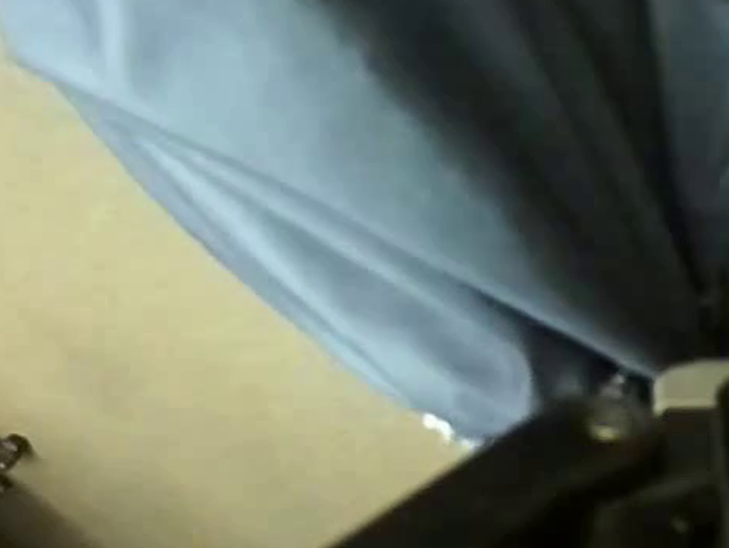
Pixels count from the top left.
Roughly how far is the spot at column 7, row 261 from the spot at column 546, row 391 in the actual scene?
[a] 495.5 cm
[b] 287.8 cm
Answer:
[b] 287.8 cm
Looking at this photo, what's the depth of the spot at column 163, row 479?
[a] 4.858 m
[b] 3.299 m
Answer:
[b] 3.299 m
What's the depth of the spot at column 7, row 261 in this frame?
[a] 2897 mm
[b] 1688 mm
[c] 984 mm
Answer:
[a] 2897 mm
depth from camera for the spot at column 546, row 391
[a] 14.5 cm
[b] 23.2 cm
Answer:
[a] 14.5 cm
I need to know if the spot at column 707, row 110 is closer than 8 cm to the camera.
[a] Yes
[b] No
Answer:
[b] No
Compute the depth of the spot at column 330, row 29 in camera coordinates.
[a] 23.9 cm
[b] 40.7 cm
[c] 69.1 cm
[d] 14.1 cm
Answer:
[d] 14.1 cm
